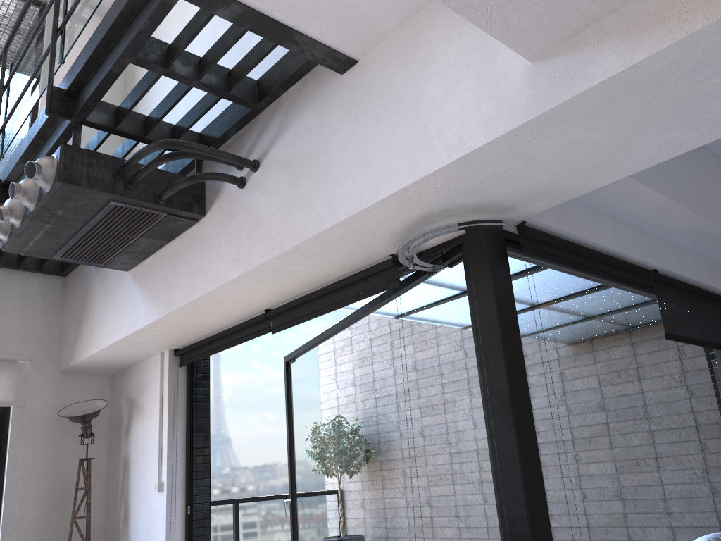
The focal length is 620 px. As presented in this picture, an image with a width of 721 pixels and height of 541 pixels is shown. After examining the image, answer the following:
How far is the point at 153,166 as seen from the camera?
2.84m

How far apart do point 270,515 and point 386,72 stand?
18.5ft

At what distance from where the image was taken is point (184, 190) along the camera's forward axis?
10.5 ft

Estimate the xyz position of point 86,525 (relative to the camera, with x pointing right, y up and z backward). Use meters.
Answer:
(-1.89, -1.70, -4.32)

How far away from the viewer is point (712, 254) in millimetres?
3756

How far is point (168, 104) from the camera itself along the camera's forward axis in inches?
115

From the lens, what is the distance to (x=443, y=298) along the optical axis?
109 inches

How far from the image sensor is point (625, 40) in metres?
1.60

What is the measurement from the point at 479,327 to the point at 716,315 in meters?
2.23

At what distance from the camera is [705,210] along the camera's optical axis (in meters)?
3.21

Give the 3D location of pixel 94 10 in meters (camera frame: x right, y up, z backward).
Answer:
(-1.13, 1.14, -2.65)

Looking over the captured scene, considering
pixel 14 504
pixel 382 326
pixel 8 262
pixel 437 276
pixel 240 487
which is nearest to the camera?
pixel 437 276

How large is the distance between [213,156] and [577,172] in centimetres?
154

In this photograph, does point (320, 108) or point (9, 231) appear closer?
point (320, 108)

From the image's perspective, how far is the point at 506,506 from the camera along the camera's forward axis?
2.23 m

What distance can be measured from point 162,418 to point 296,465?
0.97 metres

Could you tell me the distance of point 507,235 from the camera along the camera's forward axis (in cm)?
259

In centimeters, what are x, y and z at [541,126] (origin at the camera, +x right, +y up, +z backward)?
(53, 45, -183)

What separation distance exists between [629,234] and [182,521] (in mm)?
3150

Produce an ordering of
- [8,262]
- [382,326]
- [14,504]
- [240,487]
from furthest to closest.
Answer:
[240,487], [8,262], [14,504], [382,326]

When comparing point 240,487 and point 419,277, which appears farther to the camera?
point 240,487

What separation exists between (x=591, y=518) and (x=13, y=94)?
3798 millimetres

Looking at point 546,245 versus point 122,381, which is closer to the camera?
point 546,245
